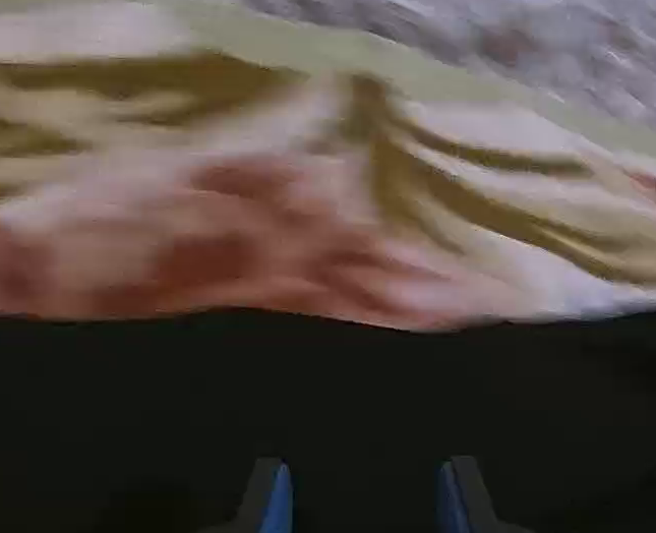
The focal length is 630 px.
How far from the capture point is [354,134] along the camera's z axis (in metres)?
0.326

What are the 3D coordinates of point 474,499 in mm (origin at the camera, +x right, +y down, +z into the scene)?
(25, 40, 100)

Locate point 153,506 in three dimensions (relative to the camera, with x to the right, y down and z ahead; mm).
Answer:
(-47, 62, 152)

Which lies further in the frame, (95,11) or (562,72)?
(562,72)

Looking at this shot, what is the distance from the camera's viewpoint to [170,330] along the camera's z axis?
19.6 cm

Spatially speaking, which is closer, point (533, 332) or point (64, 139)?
point (533, 332)

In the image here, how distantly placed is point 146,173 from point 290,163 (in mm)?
67

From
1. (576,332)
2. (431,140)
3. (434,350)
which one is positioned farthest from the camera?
(431,140)

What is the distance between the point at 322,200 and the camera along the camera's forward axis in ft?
0.890

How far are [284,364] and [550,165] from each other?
22.6 cm

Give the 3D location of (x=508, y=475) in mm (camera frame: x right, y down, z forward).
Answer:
(55, 64, 180)

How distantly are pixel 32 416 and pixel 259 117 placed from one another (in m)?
0.207

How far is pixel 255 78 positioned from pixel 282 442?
23.7cm

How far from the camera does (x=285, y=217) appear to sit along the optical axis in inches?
9.92

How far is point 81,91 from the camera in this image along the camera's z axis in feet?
0.909

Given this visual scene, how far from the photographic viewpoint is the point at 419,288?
0.254 m

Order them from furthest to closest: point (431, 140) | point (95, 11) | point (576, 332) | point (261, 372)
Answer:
point (431, 140)
point (95, 11)
point (576, 332)
point (261, 372)

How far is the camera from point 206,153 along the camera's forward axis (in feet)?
0.965

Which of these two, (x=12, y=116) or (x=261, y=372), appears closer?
(x=261, y=372)

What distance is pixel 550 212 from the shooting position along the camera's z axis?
32.5 centimetres

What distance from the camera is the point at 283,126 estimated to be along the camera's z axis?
317 millimetres

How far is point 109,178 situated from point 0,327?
0.332 feet

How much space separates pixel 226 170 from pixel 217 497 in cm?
16.2
